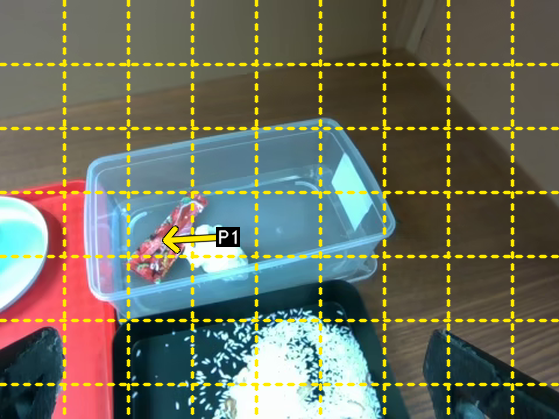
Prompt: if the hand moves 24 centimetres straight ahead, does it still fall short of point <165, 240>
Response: yes

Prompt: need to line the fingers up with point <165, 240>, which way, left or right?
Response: left

